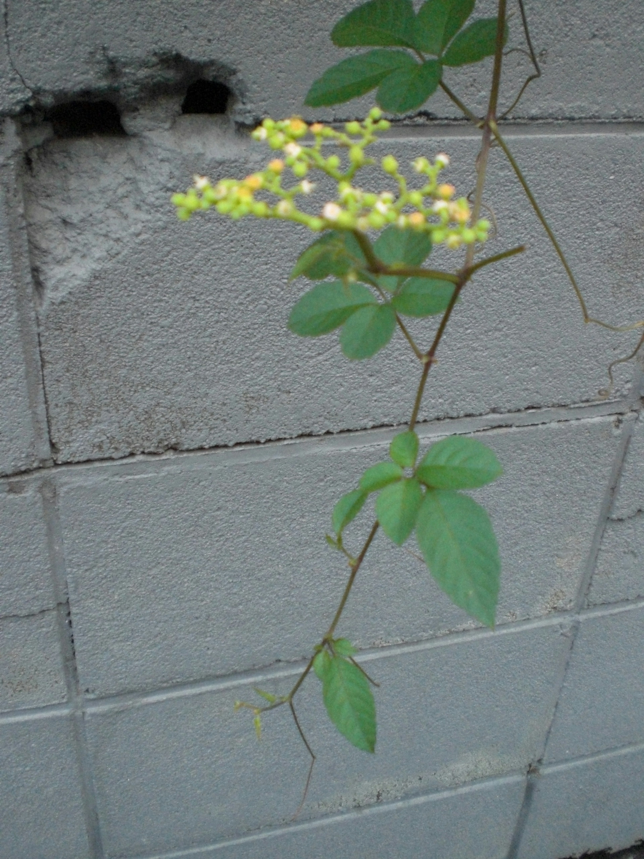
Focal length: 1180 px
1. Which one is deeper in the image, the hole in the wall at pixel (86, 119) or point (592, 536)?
point (592, 536)
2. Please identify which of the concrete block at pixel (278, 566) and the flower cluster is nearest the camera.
flower cluster
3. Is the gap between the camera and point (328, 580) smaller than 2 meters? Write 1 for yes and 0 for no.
1
